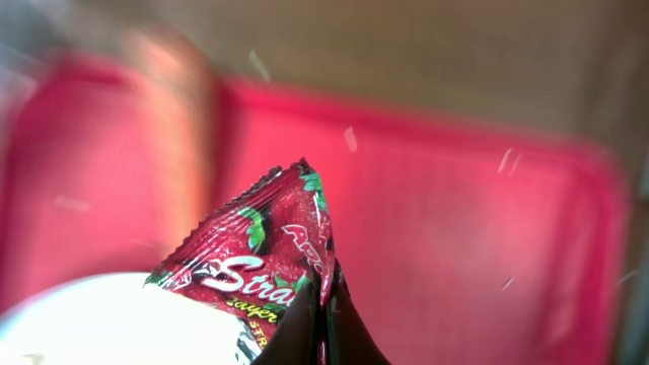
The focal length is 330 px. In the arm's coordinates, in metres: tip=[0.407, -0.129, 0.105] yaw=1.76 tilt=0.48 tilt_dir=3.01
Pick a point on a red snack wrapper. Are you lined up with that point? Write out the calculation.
Red snack wrapper: pixel (266, 252)
Going straight down, the gripper lands at: (294, 234)
Offset right in the picture ≈ -0.016 m
Offset up in the picture ≈ 0.011 m, after correcting for the viewing angle (in raw pixels, the point is below the landing spot)
Picture right, in the arm's axes = (cos(yaw), sin(yaw)) = (cos(1.76), sin(1.76)) = (-0.188, 0.982)
Picture up, in the arm's axes = (-sin(yaw), cos(yaw)) = (-0.982, -0.188)
Move = offset right × picture right + offset up × picture up = -0.016 × (-0.188, 0.982) + 0.011 × (-0.982, -0.188) = (-0.008, -0.018) m
New position = tip + move = (0.407, -0.129) + (-0.008, -0.018) = (0.399, -0.147) m
Distance to move = √((-0.008)² + (-0.018)²) = 0.01970 m
Lined up (within 0.02 m)? 0.01970 < 0.02, so yes
